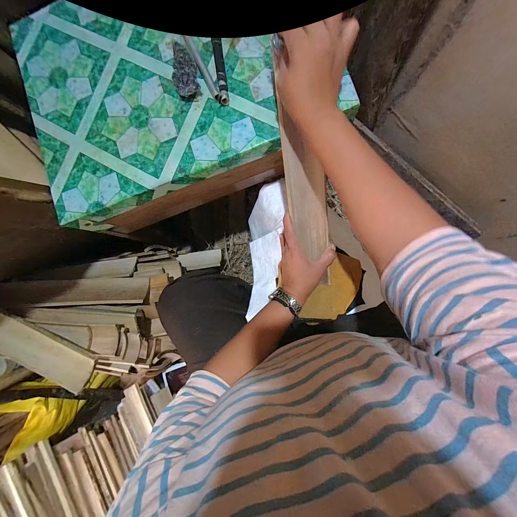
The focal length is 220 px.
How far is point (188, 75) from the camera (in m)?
0.344
